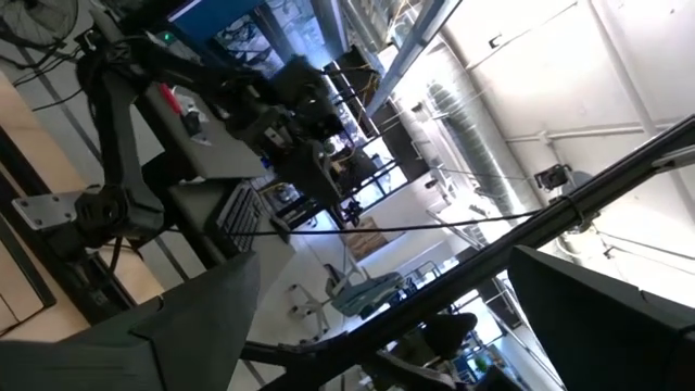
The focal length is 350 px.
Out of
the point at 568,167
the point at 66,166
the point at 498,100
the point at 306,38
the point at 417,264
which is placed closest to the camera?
the point at 66,166

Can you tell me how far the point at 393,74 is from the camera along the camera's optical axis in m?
4.140

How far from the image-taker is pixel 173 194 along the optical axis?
811 mm

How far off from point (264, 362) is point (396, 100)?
5030 mm

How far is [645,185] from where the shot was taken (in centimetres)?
271.9

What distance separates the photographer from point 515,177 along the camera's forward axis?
4.103 m

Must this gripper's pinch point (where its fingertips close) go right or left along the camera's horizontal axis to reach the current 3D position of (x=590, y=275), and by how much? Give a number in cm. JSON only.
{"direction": "right", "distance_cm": 4.6}

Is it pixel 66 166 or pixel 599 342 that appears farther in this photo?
pixel 66 166

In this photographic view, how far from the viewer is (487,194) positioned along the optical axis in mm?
4524

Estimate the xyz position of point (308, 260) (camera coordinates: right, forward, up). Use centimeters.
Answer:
(-50.2, 426.9, -74.0)

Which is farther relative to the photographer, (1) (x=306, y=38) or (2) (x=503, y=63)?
(2) (x=503, y=63)

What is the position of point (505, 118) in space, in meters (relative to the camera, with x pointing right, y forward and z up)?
(1.770, 3.993, 0.914)

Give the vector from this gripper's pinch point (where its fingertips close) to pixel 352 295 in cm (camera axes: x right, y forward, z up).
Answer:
(1.0, 335.9, -93.6)

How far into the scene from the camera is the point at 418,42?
2962mm

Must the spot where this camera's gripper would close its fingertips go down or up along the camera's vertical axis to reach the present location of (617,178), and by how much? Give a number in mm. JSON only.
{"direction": "up", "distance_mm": 48}

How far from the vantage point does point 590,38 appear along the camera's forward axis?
7.993 ft

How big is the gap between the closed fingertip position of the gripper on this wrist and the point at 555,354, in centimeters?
5.1

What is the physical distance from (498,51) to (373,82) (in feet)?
6.816

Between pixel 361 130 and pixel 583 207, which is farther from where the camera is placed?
pixel 361 130

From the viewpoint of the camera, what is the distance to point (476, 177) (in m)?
4.507

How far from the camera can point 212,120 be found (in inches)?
42.87

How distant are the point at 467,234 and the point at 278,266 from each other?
4252 mm

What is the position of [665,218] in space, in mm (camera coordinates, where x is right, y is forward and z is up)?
(2461, 2718, -155)

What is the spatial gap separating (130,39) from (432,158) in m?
4.790

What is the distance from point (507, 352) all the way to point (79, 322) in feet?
17.396

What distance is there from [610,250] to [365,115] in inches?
133.48

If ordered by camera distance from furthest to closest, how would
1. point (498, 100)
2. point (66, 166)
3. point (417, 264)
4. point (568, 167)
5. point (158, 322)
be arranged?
point (417, 264), point (498, 100), point (568, 167), point (66, 166), point (158, 322)
